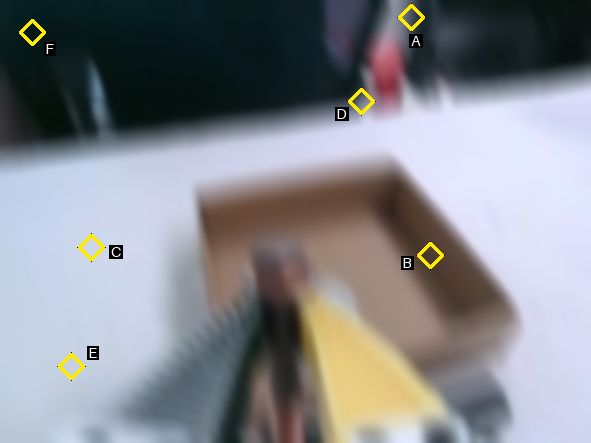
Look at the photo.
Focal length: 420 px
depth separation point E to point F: 0.864m
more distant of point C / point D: Point D
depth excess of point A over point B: 1.440m
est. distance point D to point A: 1.212m
